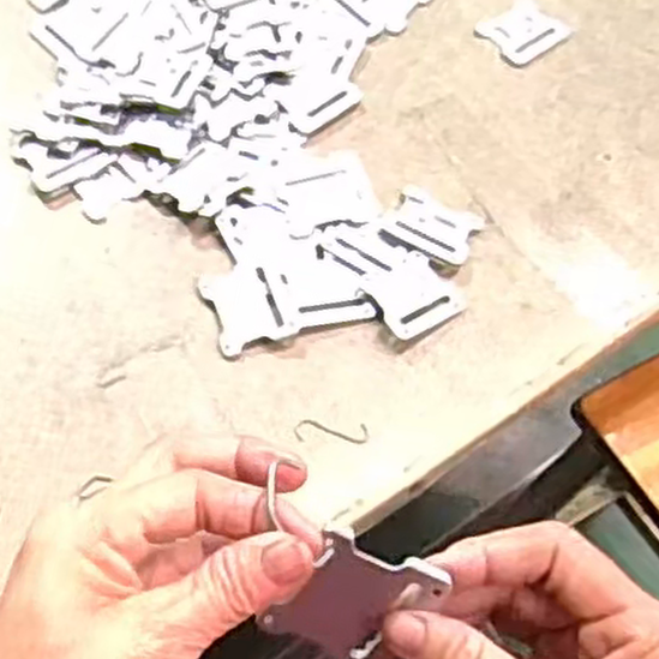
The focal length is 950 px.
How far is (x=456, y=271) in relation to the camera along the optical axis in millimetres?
554

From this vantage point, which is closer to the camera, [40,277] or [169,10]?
[40,277]

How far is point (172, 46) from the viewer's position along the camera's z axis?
1.948 ft

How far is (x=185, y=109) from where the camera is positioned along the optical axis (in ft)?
1.880

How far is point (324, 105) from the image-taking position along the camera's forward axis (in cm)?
60.1

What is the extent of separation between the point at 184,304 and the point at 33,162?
5.20 inches

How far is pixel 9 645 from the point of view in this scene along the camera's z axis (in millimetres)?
245

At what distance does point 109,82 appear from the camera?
0.577m

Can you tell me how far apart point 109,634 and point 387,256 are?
338 millimetres

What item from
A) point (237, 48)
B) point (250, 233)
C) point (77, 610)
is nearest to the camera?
point (77, 610)

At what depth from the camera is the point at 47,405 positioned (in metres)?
0.486

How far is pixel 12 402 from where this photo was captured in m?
0.483

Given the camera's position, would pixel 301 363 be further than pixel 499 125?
No

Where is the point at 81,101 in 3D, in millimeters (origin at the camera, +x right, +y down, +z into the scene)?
(-151, -139, 571)

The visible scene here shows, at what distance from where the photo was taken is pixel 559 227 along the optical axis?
580 mm

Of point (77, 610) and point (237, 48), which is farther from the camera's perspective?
point (237, 48)

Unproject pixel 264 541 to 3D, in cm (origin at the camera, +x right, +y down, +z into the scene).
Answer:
(-1.8, 6.0, 27.0)

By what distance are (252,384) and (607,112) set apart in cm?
30.4

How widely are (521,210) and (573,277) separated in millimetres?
52

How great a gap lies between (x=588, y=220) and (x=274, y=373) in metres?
0.219

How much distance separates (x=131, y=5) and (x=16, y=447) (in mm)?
308

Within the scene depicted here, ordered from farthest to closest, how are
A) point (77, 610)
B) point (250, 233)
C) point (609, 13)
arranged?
point (609, 13) > point (250, 233) > point (77, 610)

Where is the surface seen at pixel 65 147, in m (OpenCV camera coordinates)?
(-0.158, -0.109, 0.561)
